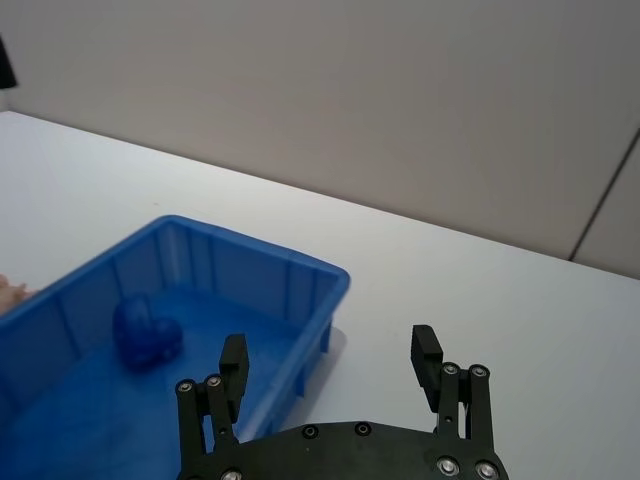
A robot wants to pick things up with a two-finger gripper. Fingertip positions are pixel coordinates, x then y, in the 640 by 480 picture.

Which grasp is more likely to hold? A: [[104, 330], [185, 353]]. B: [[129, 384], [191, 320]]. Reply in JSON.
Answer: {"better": "B", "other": "blocked"}

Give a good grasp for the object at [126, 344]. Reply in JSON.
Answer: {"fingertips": [[107, 377], [174, 311]]}

